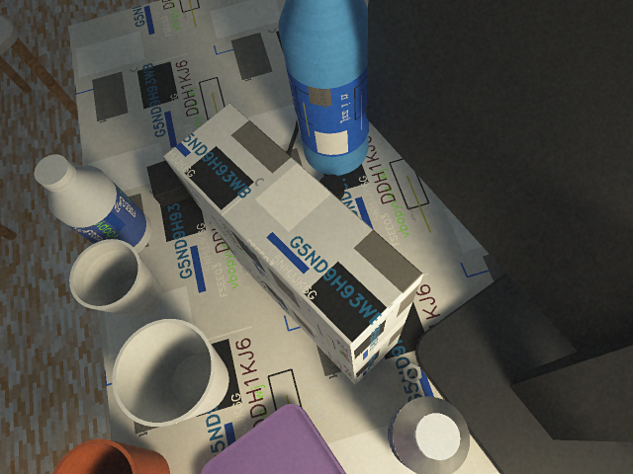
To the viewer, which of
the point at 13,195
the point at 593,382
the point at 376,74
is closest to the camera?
the point at 593,382

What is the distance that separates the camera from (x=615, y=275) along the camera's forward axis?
264 millimetres

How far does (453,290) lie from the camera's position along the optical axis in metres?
0.491

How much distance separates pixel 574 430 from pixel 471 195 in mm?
197

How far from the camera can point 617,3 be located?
175 millimetres

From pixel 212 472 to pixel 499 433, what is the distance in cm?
26.2

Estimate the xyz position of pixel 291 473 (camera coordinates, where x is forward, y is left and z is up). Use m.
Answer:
(0.437, 0.023, -0.214)

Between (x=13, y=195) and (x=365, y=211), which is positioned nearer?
(x=365, y=211)

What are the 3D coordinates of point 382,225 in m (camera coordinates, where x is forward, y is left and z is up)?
(0.524, -0.071, 0.012)

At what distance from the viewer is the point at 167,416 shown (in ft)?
1.358

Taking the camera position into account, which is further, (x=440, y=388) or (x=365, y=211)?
(x=365, y=211)

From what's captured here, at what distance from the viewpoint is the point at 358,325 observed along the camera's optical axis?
0.263 meters

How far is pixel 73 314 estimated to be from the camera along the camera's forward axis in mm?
1306

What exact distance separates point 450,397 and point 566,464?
4.22 inches

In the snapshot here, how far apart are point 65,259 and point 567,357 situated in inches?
53.27

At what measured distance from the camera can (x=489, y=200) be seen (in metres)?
0.337

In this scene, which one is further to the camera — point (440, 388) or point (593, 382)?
point (440, 388)

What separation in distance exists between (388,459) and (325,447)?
58 mm

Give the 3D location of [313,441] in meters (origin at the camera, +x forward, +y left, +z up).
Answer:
(0.446, 0.003, -0.189)

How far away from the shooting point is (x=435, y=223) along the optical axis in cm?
52.0

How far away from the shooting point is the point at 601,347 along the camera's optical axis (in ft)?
0.971

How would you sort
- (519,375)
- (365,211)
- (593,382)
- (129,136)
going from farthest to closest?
(129,136) → (365,211) → (519,375) → (593,382)

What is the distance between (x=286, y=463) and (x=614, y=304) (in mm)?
306
